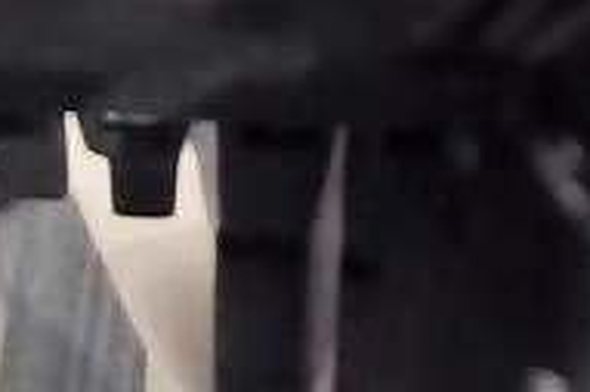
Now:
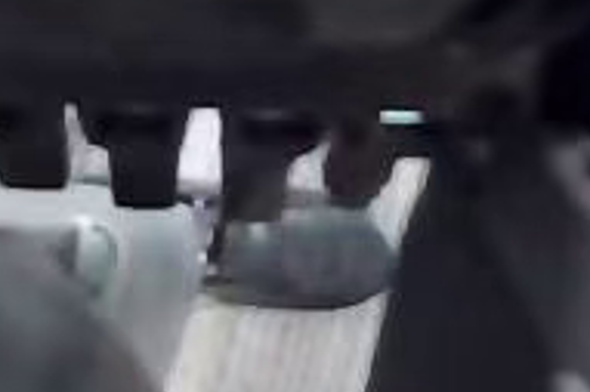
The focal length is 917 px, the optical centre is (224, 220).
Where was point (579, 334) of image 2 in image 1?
on the gripper
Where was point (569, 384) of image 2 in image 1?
on the gripper
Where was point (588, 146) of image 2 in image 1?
on the gripper
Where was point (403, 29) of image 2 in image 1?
on the gripper
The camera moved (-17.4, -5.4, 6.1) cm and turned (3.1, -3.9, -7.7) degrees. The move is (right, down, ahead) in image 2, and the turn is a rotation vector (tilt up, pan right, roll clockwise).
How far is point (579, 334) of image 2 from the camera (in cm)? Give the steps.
Match in image 1: it moves with the camera, so can't triangulate
Estimated depth ≈ 5.0 cm
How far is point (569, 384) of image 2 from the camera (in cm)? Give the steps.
Match in image 1: it moves with the camera, so can't triangulate
Estimated depth ≈ 5.0 cm
